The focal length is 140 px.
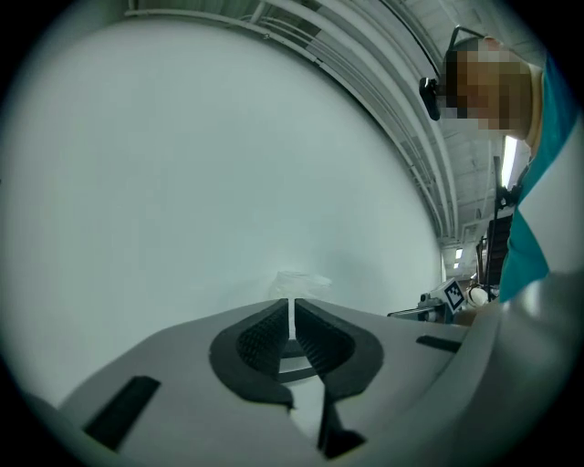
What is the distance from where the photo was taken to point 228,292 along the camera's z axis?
20.6 centimetres

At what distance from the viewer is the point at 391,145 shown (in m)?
1.104

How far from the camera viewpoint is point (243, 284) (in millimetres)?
221

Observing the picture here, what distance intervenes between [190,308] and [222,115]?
0.405 metres

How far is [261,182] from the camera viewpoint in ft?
0.899

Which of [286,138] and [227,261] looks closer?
[227,261]

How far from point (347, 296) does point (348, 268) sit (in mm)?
81

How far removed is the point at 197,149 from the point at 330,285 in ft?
1.387

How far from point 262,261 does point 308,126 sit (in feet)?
1.516

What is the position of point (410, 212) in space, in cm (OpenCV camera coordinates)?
(97.3, -16.6, 93.2)

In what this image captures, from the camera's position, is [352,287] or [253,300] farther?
[352,287]

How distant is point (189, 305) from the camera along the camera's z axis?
0.170m

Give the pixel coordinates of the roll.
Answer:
(298,281)

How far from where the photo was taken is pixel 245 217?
24.4cm

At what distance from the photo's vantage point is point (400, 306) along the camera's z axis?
568 millimetres

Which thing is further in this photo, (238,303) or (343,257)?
(343,257)

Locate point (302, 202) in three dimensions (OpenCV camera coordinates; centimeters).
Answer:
(2.3, -7.4, 32.3)

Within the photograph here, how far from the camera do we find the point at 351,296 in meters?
0.363
